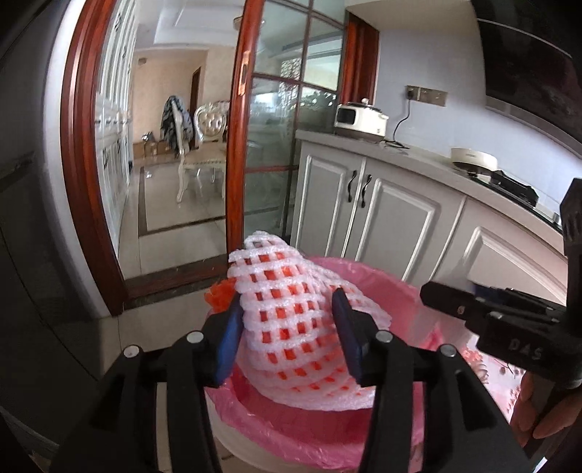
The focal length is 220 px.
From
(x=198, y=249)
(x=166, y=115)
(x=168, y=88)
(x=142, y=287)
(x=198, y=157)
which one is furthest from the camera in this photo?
(x=168, y=88)

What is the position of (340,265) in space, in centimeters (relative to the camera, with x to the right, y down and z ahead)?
(6.6, 3.4, 28.9)

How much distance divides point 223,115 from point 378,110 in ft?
8.987

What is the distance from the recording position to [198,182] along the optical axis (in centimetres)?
271.1

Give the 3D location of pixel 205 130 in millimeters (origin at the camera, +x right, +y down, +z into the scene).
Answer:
(-1206, -1535, 2754)

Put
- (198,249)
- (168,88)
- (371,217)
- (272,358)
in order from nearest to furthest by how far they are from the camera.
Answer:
(272,358)
(371,217)
(198,249)
(168,88)

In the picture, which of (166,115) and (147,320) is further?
(166,115)

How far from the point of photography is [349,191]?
83.6 centimetres

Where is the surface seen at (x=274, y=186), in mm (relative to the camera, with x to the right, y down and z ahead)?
(-92, -301, 1255)

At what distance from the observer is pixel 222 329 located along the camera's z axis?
3.51 inches

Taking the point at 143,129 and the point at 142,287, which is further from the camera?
the point at 143,129

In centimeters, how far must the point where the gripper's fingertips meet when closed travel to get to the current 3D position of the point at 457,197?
61.8

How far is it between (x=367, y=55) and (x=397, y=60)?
0.681ft

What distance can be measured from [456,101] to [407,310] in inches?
46.67

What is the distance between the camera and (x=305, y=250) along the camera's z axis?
3.857 feet

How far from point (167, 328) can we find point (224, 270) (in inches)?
20.26

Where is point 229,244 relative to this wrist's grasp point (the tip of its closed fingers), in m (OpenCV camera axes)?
(-0.338, -0.008, 1.082)

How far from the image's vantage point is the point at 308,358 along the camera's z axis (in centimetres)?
10.9

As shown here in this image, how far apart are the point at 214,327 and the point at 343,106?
1.127 m

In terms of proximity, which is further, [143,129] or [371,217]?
[143,129]

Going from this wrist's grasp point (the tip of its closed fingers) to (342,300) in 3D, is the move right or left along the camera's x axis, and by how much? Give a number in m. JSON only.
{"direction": "right", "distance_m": 0.027}

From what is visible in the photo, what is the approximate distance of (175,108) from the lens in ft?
5.440

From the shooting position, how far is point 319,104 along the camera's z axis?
116.4 centimetres

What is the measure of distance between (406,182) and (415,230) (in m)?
0.157

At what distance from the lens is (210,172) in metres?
2.850

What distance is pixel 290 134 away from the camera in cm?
115.7

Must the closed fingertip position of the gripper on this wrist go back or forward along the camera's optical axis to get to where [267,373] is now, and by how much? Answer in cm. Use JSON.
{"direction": "back", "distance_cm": 2.2}
